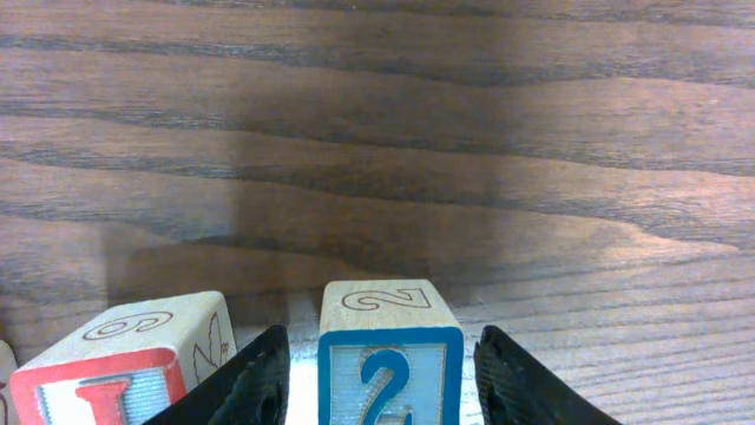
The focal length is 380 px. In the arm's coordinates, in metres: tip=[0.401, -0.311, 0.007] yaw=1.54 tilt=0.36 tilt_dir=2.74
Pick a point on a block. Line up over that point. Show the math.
Block: pixel (392, 337)
Going straight down, the gripper lands at: (376, 348)
Gap right in the picture ≈ 0.002 m
Gap up in the picture ≈ 0.011 m
Picture right, in the arm's axes = (cos(yaw), sin(yaw)) = (cos(1.54), sin(1.54)) = (0.031, 1.000)
Picture up, in the arm's axes = (-sin(yaw), cos(yaw)) = (-1.000, 0.031)
Move = gap right * picture right + gap up * picture up = 0.002 * (0.031, 1.000) + 0.011 * (-1.000, 0.031) = (-0.011, 0.002) m
Goal = tip + move = (0.401, -0.311) + (-0.011, 0.002) = (0.390, -0.309) m
Distance to move = sqrt((-0.011)^2 + 0.002^2) = 0.011 m
Lined up already (within 0.02 m)? 0.011 < 0.02, so yes
